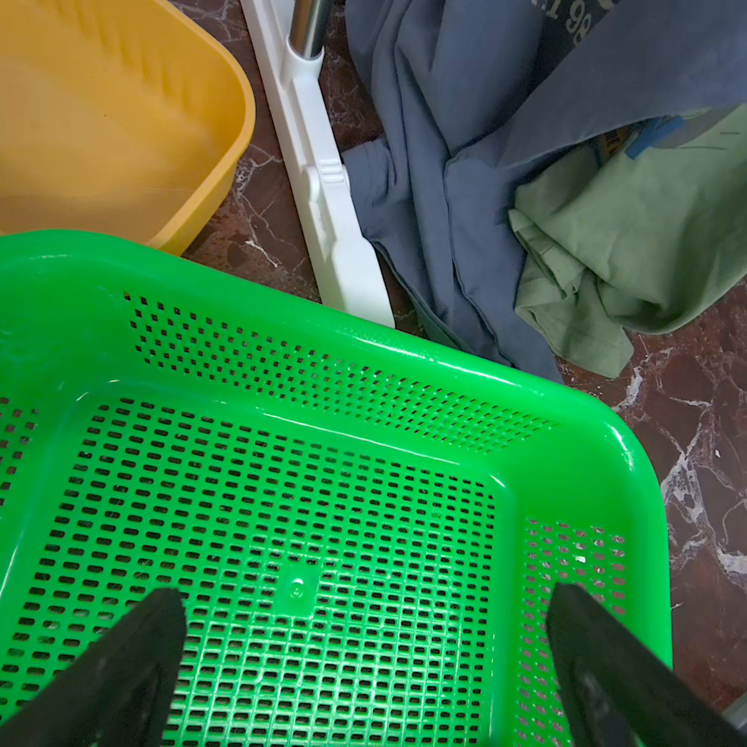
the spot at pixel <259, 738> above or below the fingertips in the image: below
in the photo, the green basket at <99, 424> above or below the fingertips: above
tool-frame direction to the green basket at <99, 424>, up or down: down
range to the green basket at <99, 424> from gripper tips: 8.3 inches
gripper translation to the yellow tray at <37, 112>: left: 8.2 inches, up: 4.1 inches and forward: 9.6 inches
